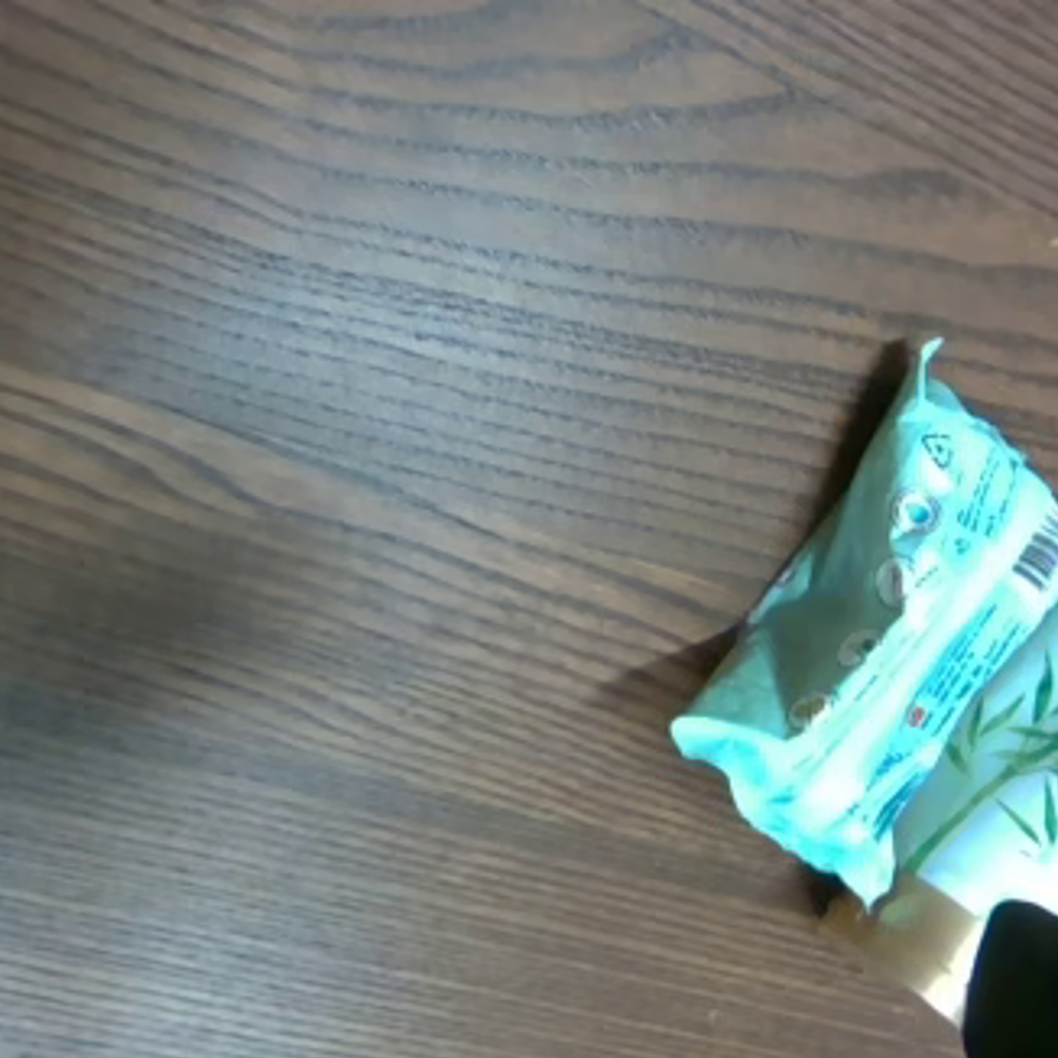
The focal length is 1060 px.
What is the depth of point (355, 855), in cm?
27.2
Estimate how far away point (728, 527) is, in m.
0.28
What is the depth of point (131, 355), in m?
0.23
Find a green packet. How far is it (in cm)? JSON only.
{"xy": [926, 579], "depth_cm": 26.1}
